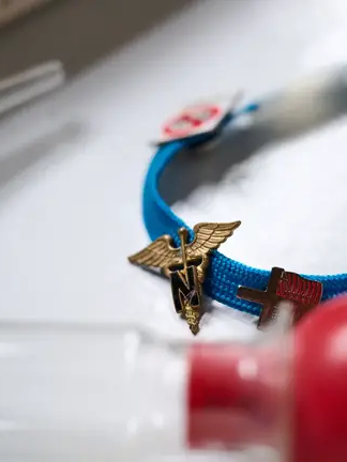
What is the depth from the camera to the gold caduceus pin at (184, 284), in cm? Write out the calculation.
Edges: (171, 284), (241, 222)
Real span across the line of sight ≈ 2.0 cm
Span in the image = √((241 - 171)² + (284 - 222)²) = 94 px
Focal length ≈ 1330 px
Depth = focal length · real span / span in the image = 1330 · 2.0 / 94 = 28.3 cm
